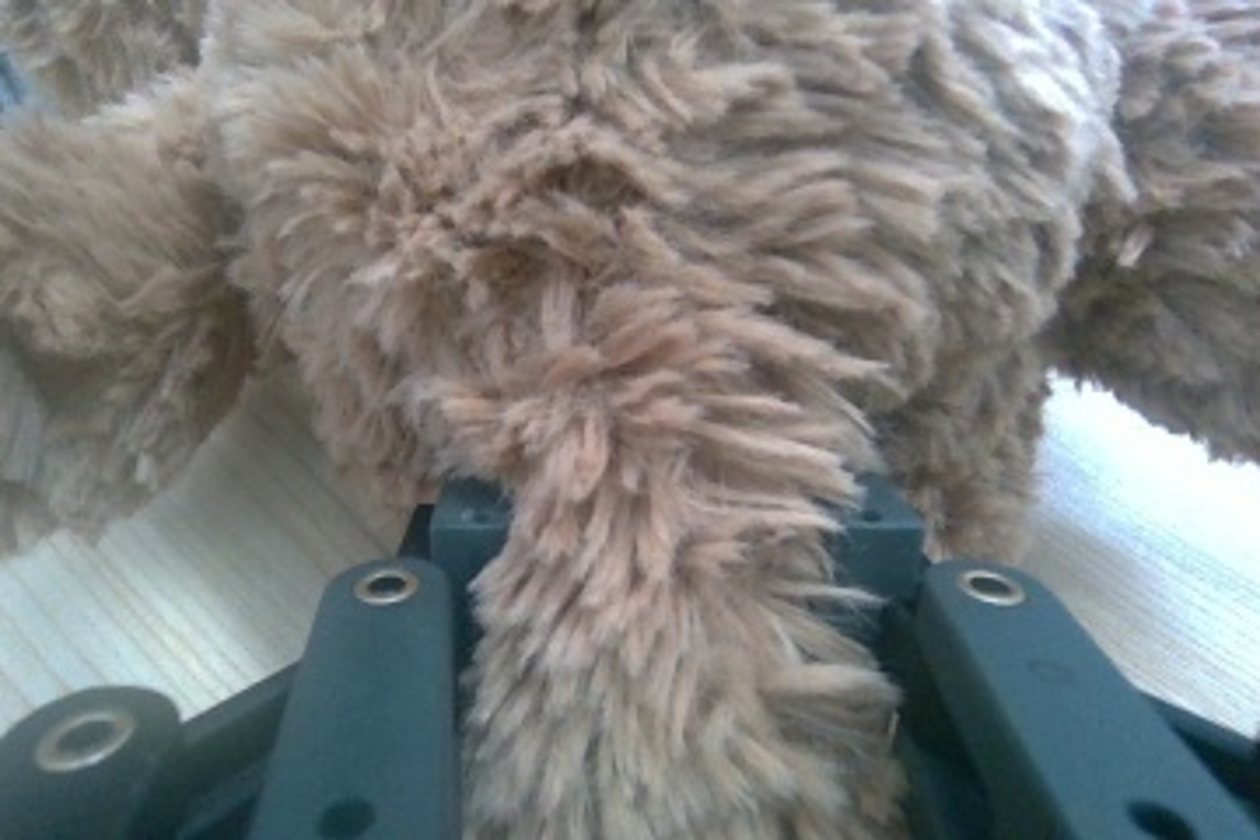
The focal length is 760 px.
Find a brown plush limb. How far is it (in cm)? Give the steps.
Pixel: (43, 355)
Opposite edges: (43, 120), (43, 533)
Size in pixels = 533 − 120 = 413 px
True size ≈ 5.3 cm
Depth = focal length × true size ÷ size in pixels = 760 × 5.3 ÷ 413 = 9.8 cm
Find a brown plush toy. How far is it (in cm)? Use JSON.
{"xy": [673, 257], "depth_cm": 7.3}
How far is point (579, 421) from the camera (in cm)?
7.3
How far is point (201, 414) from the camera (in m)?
0.117
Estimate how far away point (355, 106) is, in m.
0.081
